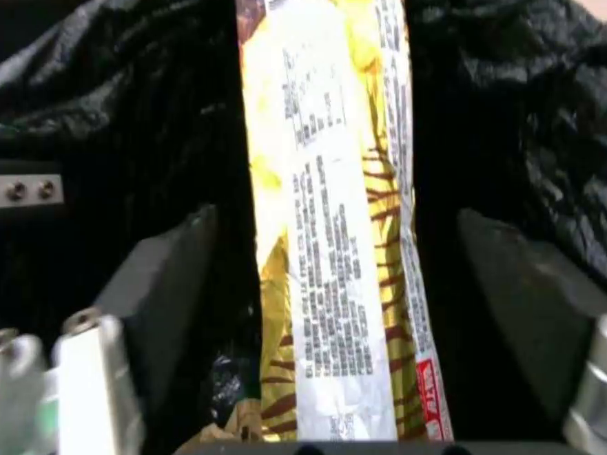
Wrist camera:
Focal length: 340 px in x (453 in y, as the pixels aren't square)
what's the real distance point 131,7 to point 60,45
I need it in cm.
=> 3.5
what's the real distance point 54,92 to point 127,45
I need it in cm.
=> 3.7
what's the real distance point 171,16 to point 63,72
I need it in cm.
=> 5.6
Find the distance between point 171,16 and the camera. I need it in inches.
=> 7.0
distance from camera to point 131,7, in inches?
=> 6.5
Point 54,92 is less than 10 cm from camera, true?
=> no
